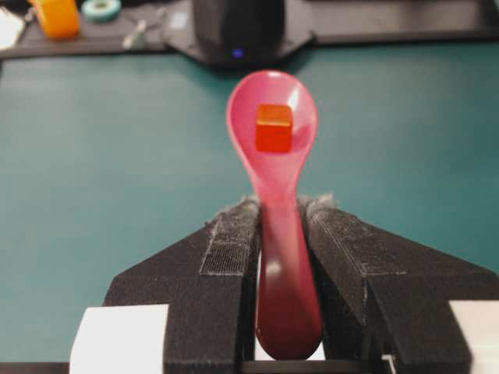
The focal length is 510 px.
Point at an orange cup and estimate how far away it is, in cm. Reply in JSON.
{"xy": [58, 15], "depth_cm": 68.2}
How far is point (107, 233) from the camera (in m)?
0.466
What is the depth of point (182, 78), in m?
0.633
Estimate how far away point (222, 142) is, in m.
0.549
